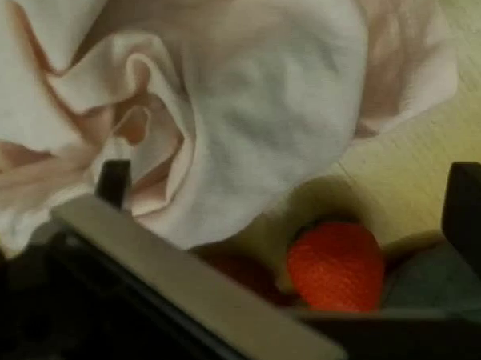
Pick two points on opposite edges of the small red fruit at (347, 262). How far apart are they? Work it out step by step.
True span ≈ 4.8 cm
Endpoints: (286, 259), (385, 264)
Span in pixels = √((385 - 286)² + (264 - 259)²) = 99 px
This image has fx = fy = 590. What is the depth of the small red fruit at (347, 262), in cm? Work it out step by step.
Distance = focal length × true span / span in pixels = 590 × 4.8 / 99 = 28.6 cm
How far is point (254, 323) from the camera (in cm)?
8.2
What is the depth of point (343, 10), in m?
0.204
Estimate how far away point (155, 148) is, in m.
0.217
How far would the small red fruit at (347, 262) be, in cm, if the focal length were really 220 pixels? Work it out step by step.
Distance = focal length × true span / span in pixels = 220 × 4.8 / 99 = 10.7 cm
